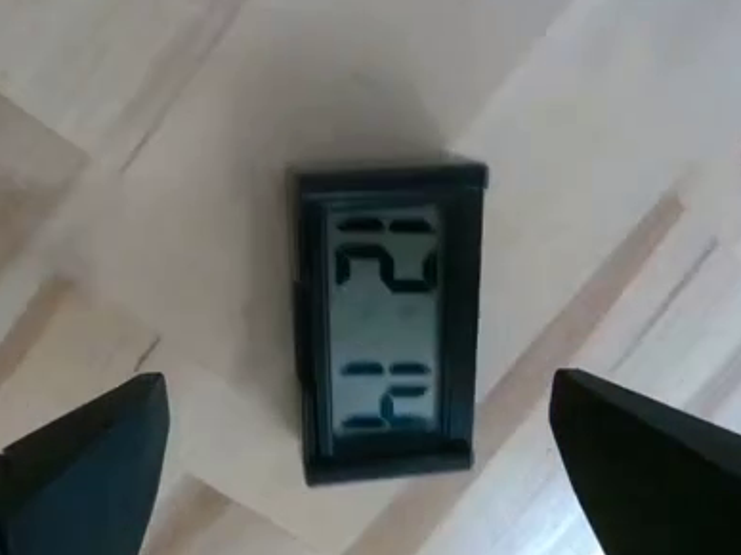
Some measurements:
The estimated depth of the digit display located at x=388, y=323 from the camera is 11.6 cm.
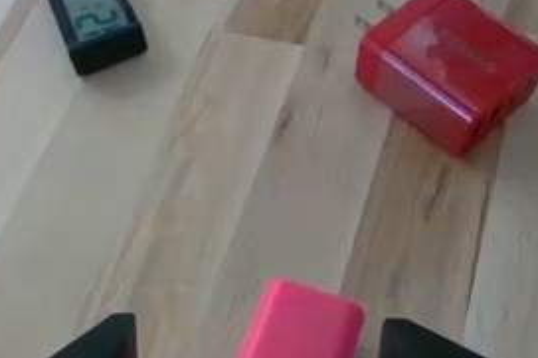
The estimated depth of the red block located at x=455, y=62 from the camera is 23.9 cm.
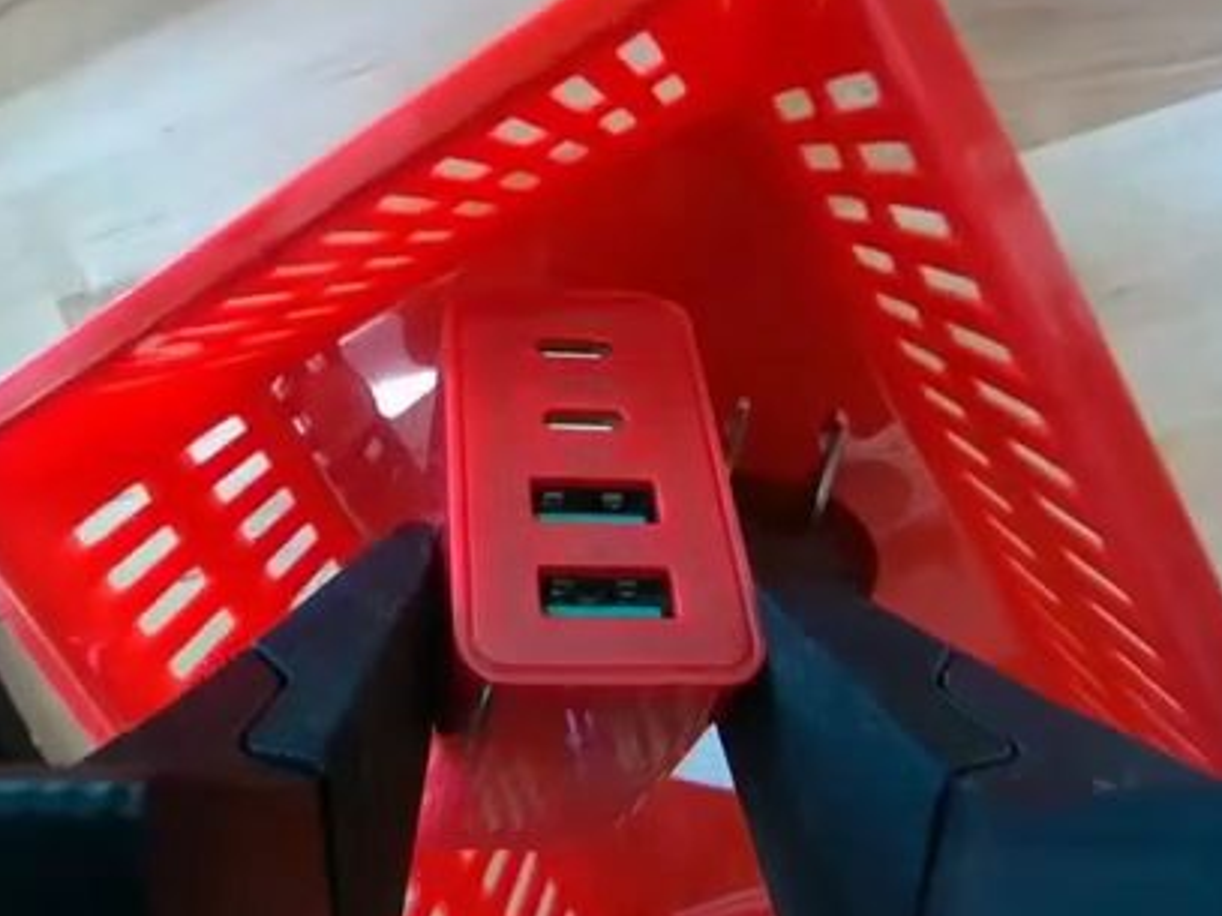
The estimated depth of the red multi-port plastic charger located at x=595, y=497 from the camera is 9.2 cm.
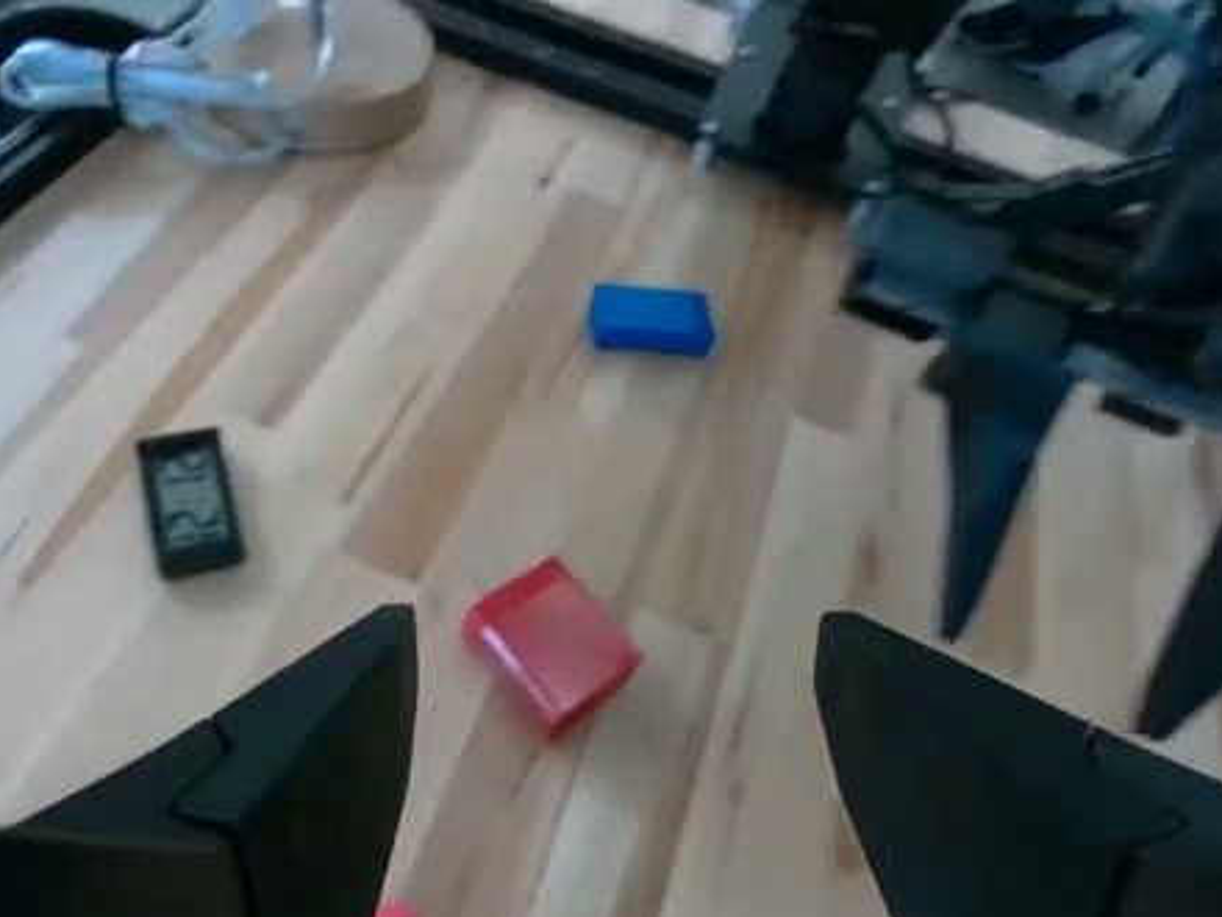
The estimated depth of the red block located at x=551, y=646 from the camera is 34.3 cm.
